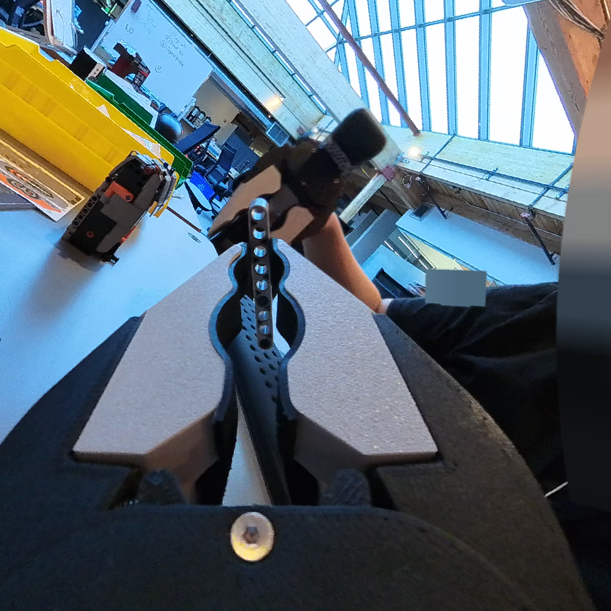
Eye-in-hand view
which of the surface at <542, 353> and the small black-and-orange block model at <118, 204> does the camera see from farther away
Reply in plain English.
Between the surface at <542, 353> and the small black-and-orange block model at <118, 204>, the greater distance from the camera belongs to the surface at <542, 353>.

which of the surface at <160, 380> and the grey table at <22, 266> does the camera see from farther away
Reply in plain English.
Between the surface at <160, 380> and the grey table at <22, 266>, the greater distance from the camera belongs to the grey table at <22, 266>.

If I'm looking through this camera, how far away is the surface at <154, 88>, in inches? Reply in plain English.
From the lens, the surface at <154, 88> is about 128 in away.

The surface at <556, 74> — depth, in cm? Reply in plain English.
The distance from the camera to the surface at <556, 74> is 285 cm.

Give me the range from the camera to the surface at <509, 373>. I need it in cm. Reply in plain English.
From the lens, the surface at <509, 373> is about 41 cm away.

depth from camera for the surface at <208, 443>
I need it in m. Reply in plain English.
The estimated depth of the surface at <208, 443> from the camera is 0.07 m.

